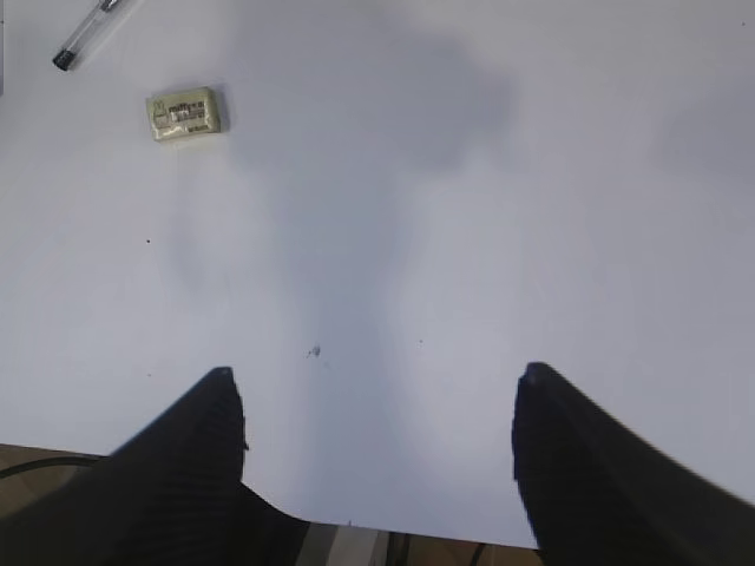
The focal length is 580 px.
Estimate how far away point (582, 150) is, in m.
0.285
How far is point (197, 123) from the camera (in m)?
0.289
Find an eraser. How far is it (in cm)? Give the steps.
Position in the image: (183, 114)
Opposite edges: (149, 119), (219, 108)
Apparent size = sqrt((219 - 149)**2 + (119 - 108)**2) = 71 px
True size ~ 3.5 cm
Distance from the camera = focal length * true size / apparent size = 580 * 3.5 / 71 = 28.6 cm
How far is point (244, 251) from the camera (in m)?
0.308
